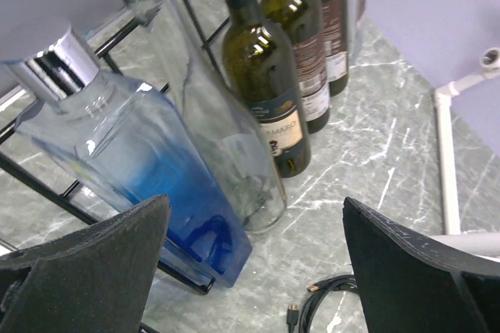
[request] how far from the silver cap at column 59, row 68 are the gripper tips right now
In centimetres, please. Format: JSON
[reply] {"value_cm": 10.5}
